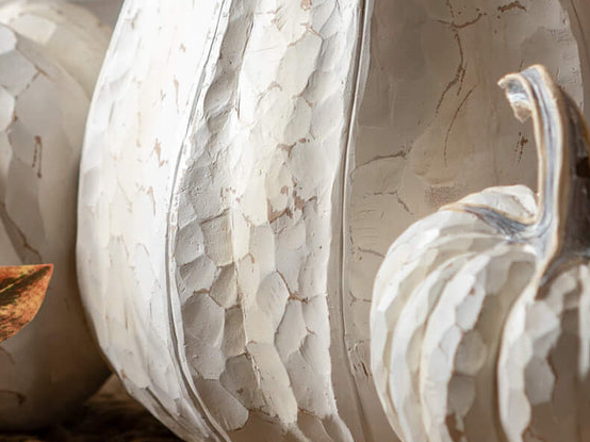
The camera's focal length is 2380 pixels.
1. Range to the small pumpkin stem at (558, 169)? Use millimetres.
Approx. 674 mm.
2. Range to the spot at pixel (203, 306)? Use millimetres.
Approx. 746 mm.
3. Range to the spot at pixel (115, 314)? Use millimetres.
Approx. 787 mm.
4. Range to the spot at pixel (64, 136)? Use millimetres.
Approx. 841 mm.
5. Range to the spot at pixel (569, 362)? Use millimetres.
Approx. 652 mm.
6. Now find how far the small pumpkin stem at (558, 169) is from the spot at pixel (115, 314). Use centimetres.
Approx. 17.8 cm.
